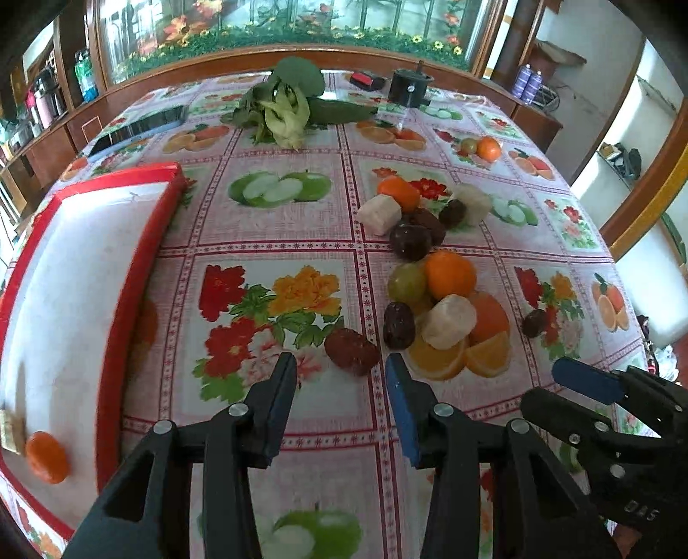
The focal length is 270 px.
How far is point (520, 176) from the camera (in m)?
0.284
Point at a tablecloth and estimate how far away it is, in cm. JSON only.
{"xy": [275, 232], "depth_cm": 18.2}
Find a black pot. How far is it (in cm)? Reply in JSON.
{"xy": [410, 87], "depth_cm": 31.9}
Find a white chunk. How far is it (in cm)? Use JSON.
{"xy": [449, 320], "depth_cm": 13.5}
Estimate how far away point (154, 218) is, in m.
0.142
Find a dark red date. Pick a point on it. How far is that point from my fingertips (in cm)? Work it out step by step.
Where the fingertips would meet: at (340, 360), depth ≈ 13.1 cm
Dark red date: at (351, 351), depth ≈ 13.2 cm
Ahead = object depth − fingertip depth = 13.2 − 13.1 = 0.1 cm
Right of the fingertips ≈ 0.6 cm
Down from the fingertips ≈ -0.4 cm
Total distance = √(ahead² + right² + down²) = √(0.1² + 0.6² + (-0.4)²) = 0.7 cm
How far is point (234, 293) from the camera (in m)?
0.156
